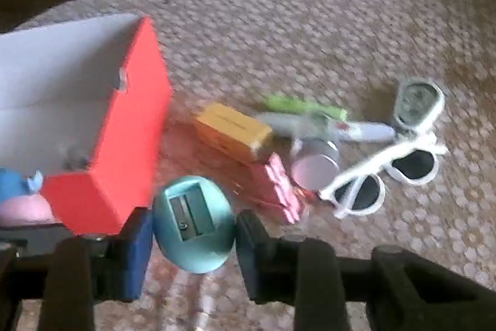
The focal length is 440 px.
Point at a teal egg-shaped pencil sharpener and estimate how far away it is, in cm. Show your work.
Location: (194, 224)
Edge pixels: (193, 175), (193, 273)
Span in the image = 273 − 175 = 98 px
Actual span ≈ 3.0 cm
Distance from the camera = focal length × actual span ÷ span in the image = 440 × 3.0 ÷ 98 = 13.5 cm
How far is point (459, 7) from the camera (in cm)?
53.1
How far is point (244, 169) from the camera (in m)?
0.406
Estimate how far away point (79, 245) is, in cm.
9.1
